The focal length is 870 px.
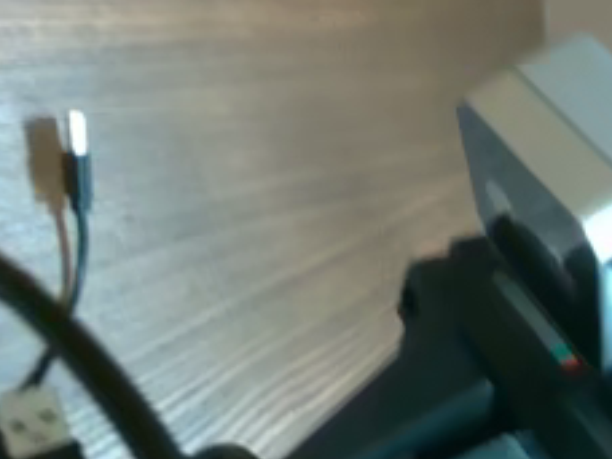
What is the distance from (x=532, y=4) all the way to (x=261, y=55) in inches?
19.08

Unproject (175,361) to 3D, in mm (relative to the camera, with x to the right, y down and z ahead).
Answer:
(-55, 56, 363)

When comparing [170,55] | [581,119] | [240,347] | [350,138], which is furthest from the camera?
[350,138]

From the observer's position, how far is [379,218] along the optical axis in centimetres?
54.1

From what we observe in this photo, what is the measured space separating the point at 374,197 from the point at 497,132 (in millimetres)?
395

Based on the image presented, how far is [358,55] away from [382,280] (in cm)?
13.7

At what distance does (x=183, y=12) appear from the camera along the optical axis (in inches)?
14.74

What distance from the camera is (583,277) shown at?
13.4 centimetres

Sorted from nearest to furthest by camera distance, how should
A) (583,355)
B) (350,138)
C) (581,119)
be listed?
(581,119)
(583,355)
(350,138)

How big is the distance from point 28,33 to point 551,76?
0.21 meters

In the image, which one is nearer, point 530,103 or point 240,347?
point 530,103

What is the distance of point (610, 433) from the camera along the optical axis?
162 mm

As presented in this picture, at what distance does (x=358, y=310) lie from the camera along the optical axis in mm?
514

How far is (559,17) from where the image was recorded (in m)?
0.86

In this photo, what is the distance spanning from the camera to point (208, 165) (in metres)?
0.39

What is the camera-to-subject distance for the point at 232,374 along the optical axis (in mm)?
399

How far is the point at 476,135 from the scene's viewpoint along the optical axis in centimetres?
15.0

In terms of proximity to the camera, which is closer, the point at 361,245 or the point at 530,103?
the point at 530,103

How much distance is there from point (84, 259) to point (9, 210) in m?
0.04

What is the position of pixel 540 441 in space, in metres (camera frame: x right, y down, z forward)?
(0.044, 0.040, 0.161)

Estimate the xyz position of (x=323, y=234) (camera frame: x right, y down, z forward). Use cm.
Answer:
(0.9, 0.4, 47.9)

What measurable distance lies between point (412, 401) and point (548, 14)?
2.514 feet

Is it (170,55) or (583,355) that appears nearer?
(583,355)
